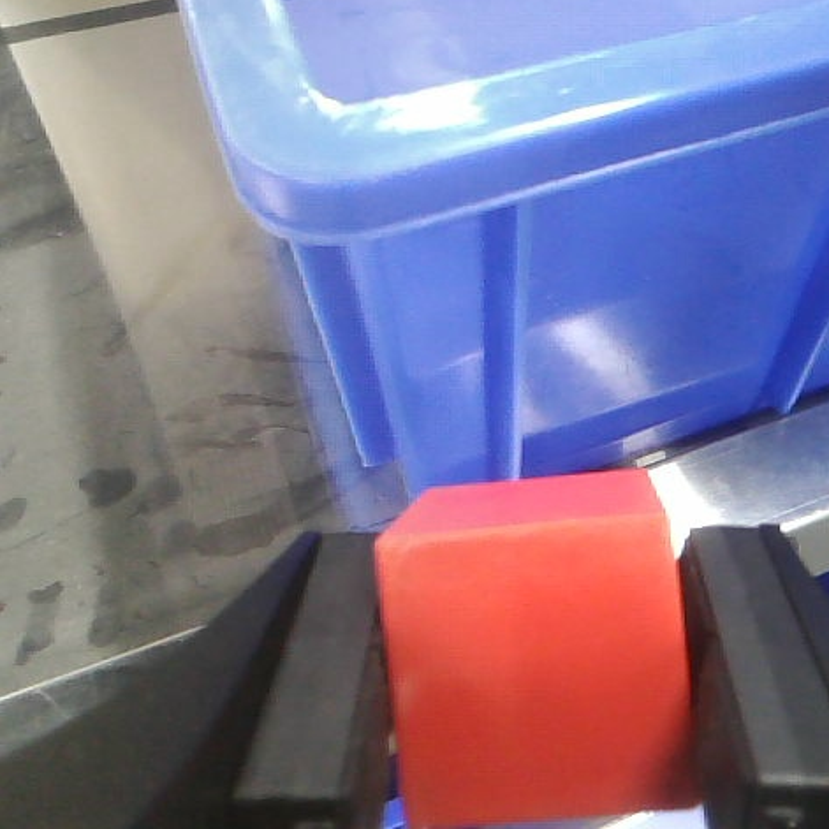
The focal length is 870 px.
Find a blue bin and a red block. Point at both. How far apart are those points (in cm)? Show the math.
Blue bin: at (606, 220), depth ≈ 19.4 cm
Red block: at (535, 645), depth ≈ 9.9 cm
Offset in the image plane ≈ 6.6 cm
Depth offset = 19.4 - 9.9 = 9.5 cm
Total distance = sqrt(offset in the image plane^2 + depth offset^2) = sqrt(6.6^2 + 9.5^2) = 11.6 cm
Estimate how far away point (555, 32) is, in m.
0.434
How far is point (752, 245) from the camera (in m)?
0.224
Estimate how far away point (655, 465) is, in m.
0.283
